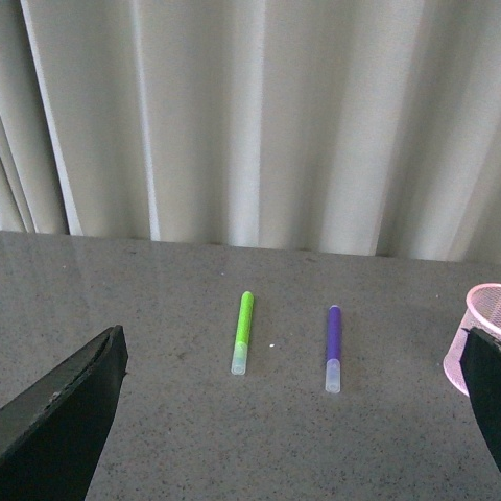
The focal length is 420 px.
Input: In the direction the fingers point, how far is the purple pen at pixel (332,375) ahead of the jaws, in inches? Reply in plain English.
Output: 9.6 in in the pointing direction.
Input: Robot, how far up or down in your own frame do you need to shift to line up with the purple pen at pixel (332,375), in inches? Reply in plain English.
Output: 10.4 in down in the tool frame.
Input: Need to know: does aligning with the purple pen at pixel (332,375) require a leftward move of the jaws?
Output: no
